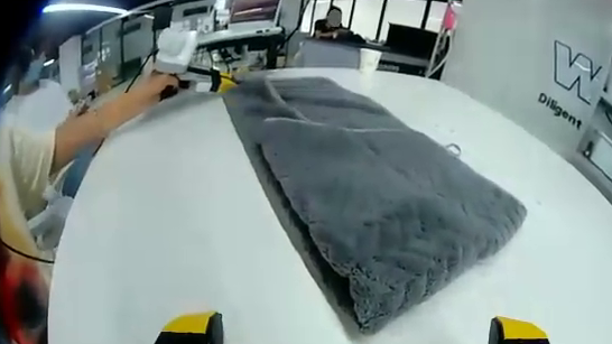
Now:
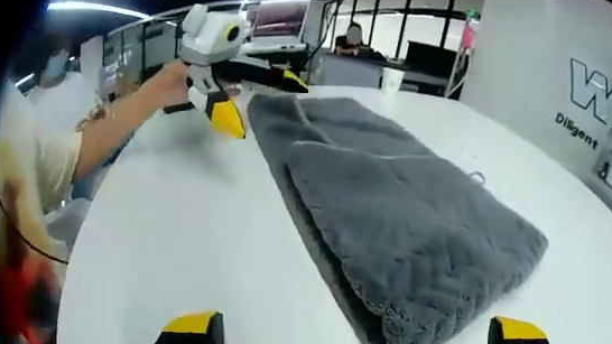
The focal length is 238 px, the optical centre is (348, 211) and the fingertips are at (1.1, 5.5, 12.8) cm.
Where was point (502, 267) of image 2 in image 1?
[477, 231]
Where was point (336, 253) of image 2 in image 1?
[304, 219]
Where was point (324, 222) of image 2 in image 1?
[292, 190]
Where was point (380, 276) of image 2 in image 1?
[348, 238]
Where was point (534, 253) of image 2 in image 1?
[512, 221]
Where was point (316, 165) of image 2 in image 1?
[286, 139]
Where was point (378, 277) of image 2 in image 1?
[345, 239]
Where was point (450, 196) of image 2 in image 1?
[423, 166]
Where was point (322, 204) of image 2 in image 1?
[290, 173]
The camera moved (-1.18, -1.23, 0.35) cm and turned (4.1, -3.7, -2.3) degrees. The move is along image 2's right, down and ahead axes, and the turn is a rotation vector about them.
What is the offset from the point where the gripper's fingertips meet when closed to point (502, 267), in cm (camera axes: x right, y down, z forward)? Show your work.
In image 1: (477, 231)
Lens distortion: too large to triangulate
Depth by eye ≈ 16.7 cm
Right of the camera ≈ 13.1 cm
Down from the camera ≈ 4.7 cm
From the fingertips = (right, down, depth) − fingertips = (13.1, 4.7, 16.7) − (1.1, 5.5, 12.8) = (12.0, -0.8, 3.9) cm
If I closed now, would that point be between the fingertips? no
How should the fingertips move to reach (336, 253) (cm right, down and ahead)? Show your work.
In image 1: (304, 219)
Lens distortion: small
Corrected for the turn = (304, 219) rotated by (-4.1, 3.7, 2.3) degrees = (319, 234)
Parallax in y = 234 − 253 = -19 px
Pixels from centre = 234 − 211 = 23 px
Depth = (focal length × move down − pixels from centre × move ahead) / parallax = (238 × (-1.23) − 23 × 0.35) / (-19) = (-292.74 − 8.05) / (-19) = -300.79 / (-19) = 15.8 cm
Right of the camera = (x − centre x) × depth / focal length = (336 − 348) × 15.8 / 238 = -0.8 cm
Down from the camera = (y − centre y) × depth / focal length = (253 − 211) × 15.8 / 238 = 2.8 cm
From the fingertips = (right, down, depth) − fingertips = (-0.8, 2.8, 15.8) − (1.1, 5.5, 12.8) = (-1.9, -2.7, 3.0) cm
If I closed now, would that point be between the fingertips? no
